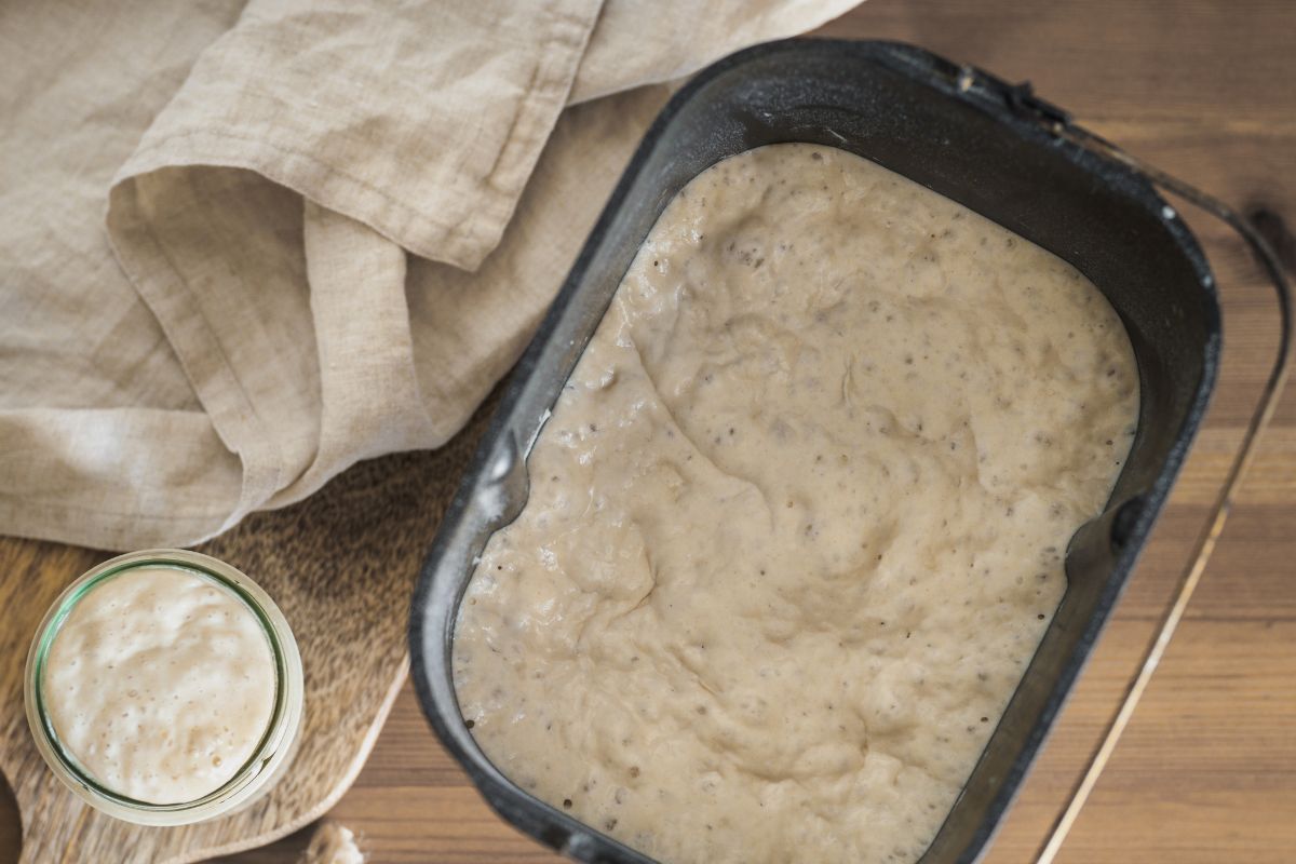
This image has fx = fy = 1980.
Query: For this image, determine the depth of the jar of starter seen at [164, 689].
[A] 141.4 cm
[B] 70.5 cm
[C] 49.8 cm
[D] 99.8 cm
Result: C
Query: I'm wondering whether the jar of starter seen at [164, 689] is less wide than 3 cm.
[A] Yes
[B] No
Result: B
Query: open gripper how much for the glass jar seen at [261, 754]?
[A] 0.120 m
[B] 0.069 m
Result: B
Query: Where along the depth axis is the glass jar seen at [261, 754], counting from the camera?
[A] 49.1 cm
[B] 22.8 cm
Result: A
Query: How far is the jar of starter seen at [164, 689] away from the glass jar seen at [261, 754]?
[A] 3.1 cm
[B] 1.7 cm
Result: A
